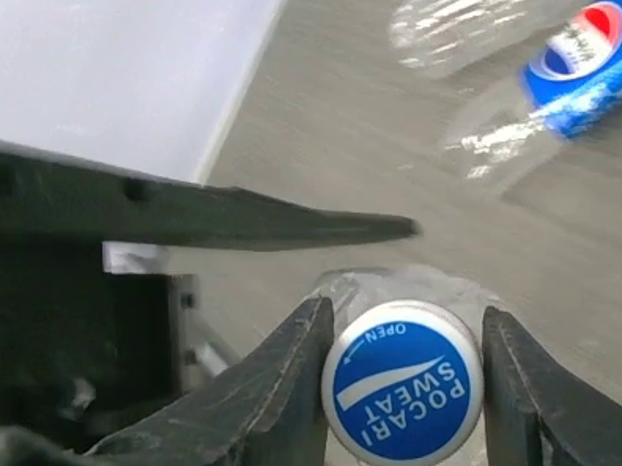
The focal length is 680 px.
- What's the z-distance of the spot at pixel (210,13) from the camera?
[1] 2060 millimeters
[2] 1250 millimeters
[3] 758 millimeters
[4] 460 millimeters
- [3]
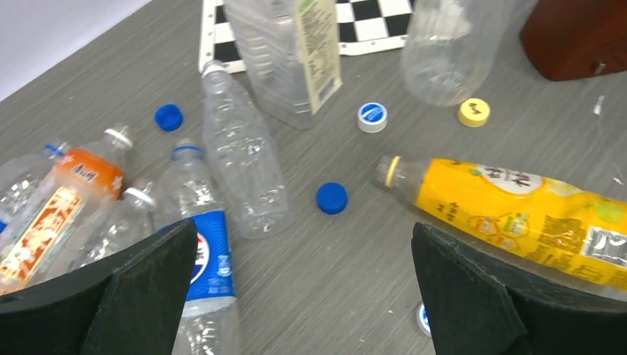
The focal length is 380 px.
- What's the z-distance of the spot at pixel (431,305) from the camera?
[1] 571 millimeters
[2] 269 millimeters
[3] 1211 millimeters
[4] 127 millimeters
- [4]
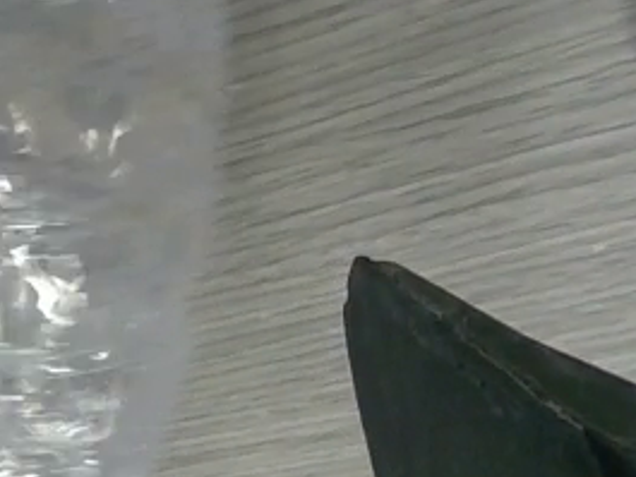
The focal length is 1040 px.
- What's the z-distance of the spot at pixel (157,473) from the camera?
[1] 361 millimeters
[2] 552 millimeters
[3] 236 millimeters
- [3]
